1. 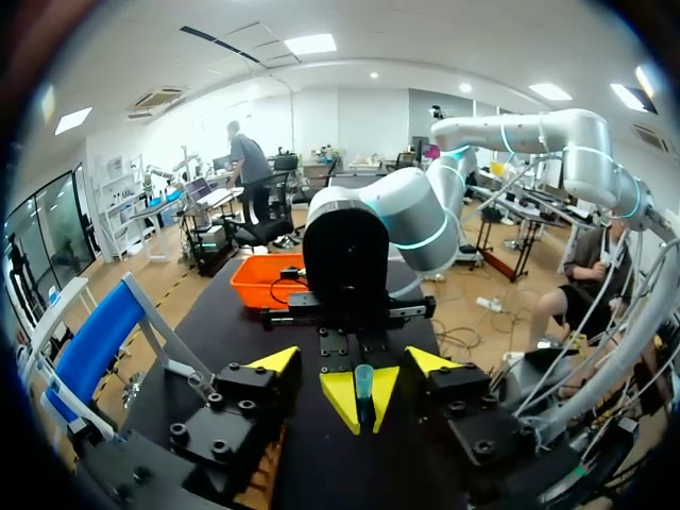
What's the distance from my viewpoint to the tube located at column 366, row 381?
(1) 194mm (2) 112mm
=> 2
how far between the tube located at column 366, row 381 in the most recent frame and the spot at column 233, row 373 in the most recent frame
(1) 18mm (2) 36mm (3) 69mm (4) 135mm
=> 3
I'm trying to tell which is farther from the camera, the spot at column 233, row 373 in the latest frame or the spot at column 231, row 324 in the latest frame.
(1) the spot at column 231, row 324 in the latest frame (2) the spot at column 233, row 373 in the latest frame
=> 1
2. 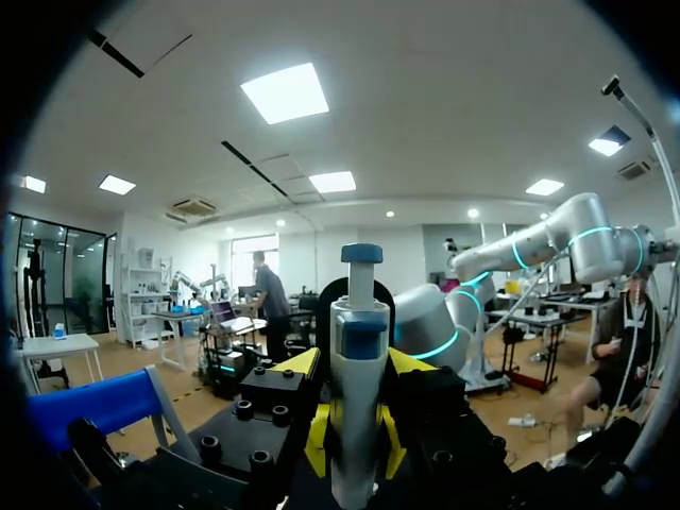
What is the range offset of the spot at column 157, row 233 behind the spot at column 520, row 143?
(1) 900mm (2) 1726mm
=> 2
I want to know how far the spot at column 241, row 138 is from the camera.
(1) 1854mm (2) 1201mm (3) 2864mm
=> 1
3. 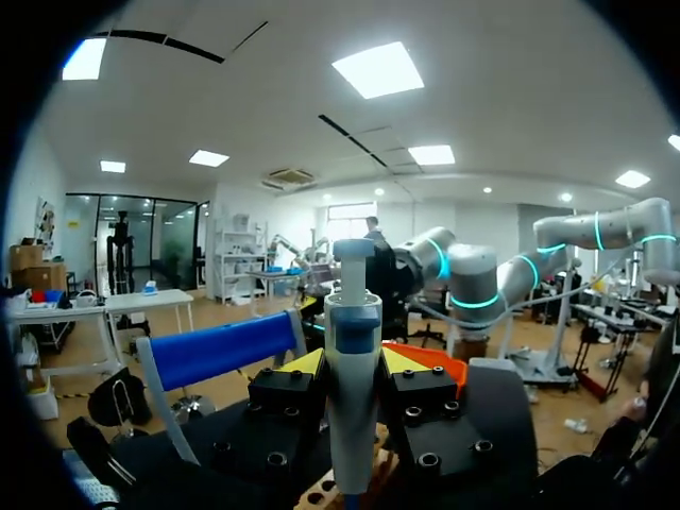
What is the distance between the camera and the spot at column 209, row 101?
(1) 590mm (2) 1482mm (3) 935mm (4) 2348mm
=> 2
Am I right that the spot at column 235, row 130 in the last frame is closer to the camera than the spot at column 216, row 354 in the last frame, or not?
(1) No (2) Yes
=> 1
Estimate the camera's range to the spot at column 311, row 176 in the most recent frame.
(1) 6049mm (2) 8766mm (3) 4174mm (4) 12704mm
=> 3
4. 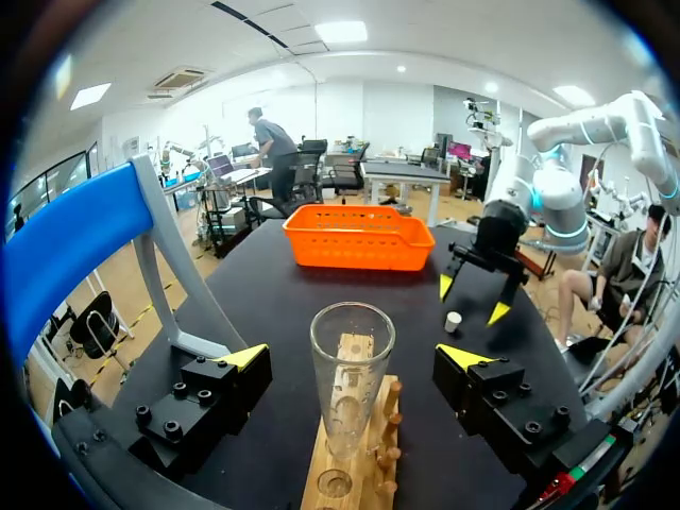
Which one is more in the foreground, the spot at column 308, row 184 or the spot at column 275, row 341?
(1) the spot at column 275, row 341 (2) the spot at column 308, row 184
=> 1
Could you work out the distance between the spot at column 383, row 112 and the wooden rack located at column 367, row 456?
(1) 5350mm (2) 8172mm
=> 1
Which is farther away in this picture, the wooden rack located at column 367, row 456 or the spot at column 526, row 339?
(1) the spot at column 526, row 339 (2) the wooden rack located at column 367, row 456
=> 1
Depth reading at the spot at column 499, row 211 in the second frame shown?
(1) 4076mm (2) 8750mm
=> 1
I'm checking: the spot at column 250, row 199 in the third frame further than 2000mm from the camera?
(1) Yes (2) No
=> 1
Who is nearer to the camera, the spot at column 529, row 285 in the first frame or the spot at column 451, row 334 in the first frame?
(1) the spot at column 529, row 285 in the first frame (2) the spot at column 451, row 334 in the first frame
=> 2
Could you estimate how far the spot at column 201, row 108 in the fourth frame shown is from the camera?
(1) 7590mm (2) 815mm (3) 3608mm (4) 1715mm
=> 3
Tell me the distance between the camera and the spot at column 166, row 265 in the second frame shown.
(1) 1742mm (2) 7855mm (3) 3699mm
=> 3
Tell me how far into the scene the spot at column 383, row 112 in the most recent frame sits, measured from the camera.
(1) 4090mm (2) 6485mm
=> 1
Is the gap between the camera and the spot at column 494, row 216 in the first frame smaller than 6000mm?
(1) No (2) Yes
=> 2
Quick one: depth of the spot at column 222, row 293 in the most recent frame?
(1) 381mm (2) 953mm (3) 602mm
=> 1
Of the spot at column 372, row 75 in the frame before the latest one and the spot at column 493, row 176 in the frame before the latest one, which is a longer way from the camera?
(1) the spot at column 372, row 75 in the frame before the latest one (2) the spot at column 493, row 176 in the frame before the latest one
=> 2
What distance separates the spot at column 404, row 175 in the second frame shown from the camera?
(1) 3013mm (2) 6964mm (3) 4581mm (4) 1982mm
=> 1
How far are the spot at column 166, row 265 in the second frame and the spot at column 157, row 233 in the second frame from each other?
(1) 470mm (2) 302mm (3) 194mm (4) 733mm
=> 4
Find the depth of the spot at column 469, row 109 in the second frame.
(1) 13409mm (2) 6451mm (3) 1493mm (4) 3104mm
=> 3
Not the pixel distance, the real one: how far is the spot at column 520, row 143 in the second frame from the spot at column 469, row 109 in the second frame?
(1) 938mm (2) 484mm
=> 1
